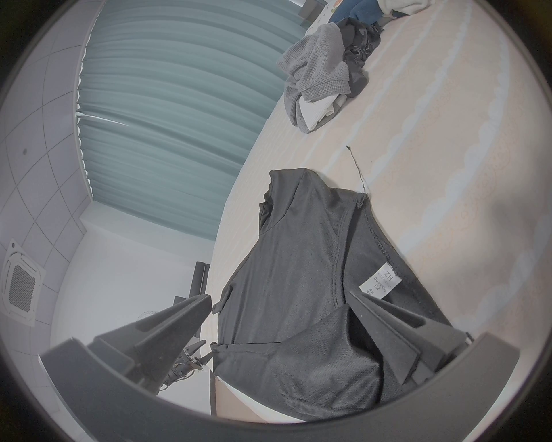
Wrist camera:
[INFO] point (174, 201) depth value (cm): 188
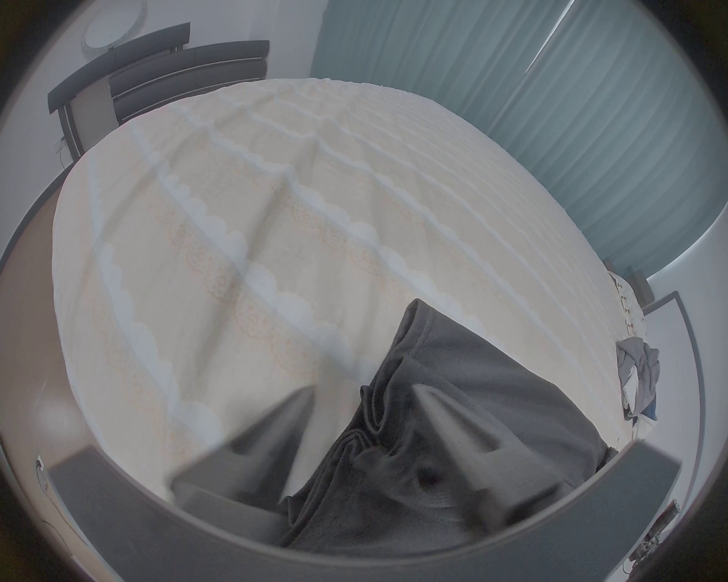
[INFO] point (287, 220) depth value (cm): 13
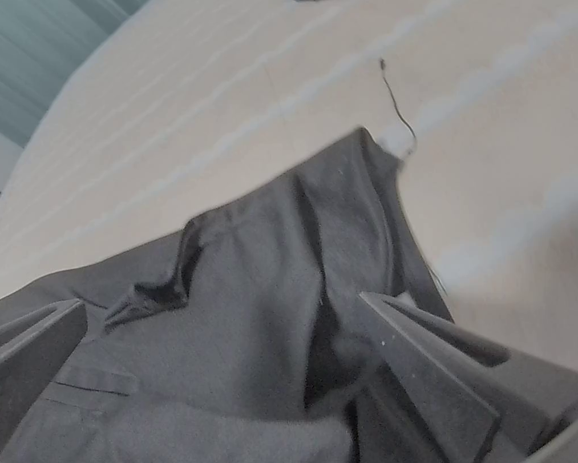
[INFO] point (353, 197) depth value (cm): 15
